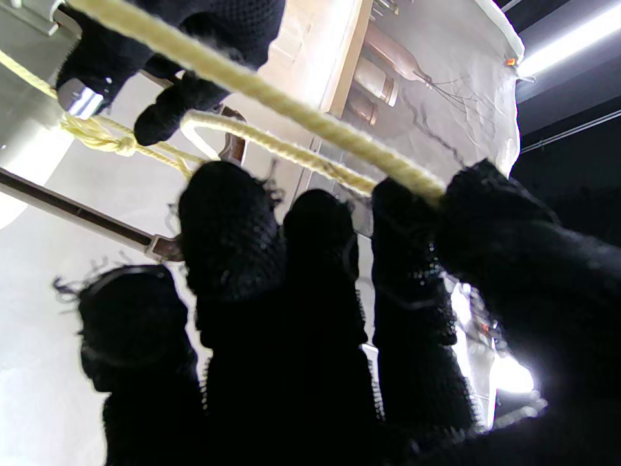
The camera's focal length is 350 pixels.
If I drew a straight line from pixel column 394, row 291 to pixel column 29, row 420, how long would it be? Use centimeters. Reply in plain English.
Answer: I'd say 49.8 centimetres.
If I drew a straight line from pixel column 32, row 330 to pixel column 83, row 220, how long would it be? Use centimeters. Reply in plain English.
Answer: I'd say 32.7 centimetres.
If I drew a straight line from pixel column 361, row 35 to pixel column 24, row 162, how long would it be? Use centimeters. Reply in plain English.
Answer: I'd say 70.5 centimetres.
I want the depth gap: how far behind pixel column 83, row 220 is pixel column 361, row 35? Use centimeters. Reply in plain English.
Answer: 55.1 centimetres.
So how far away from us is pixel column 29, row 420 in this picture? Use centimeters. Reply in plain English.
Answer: It's roughly 39.6 centimetres from the lens.
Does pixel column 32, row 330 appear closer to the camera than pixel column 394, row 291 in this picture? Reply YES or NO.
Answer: NO
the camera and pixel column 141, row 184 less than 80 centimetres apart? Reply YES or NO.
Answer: YES
